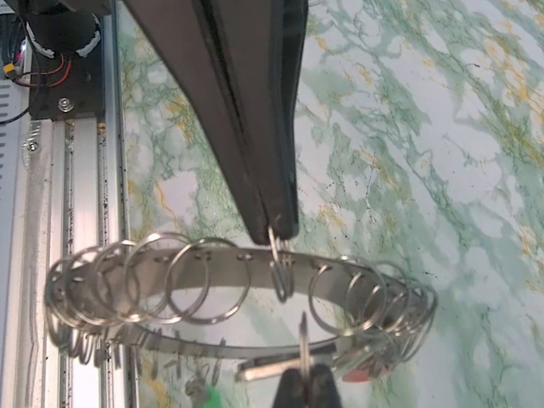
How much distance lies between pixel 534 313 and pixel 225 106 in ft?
1.47

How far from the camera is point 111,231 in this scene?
1.370 ft

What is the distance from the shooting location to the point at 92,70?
0.47 metres

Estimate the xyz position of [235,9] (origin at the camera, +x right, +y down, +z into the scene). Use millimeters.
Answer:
(-7, -39, 88)

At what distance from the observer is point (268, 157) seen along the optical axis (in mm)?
97

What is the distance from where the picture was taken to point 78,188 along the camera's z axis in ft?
1.40

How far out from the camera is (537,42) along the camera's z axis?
0.57 meters

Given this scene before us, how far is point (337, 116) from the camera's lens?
491mm

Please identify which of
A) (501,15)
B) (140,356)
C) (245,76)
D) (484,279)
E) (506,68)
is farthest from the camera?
(501,15)

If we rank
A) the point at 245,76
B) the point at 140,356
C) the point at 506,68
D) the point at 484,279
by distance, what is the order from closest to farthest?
the point at 245,76
the point at 140,356
the point at 484,279
the point at 506,68

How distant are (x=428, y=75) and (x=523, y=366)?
1.049 ft

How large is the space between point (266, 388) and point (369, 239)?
36.6 centimetres

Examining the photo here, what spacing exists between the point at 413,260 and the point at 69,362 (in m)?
0.32

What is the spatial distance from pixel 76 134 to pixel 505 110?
50.0cm

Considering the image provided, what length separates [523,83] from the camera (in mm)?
540

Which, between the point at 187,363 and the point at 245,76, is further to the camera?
the point at 187,363

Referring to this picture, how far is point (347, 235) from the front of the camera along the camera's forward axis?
440 mm

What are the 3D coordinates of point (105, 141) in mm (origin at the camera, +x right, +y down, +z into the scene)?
(-168, -62, 449)

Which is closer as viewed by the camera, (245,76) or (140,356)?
(245,76)

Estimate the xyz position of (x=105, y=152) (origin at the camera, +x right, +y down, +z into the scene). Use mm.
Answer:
(-166, -52, 445)

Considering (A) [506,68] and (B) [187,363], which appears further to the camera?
(A) [506,68]

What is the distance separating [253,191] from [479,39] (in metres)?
0.59

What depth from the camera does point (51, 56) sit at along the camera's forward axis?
462 millimetres
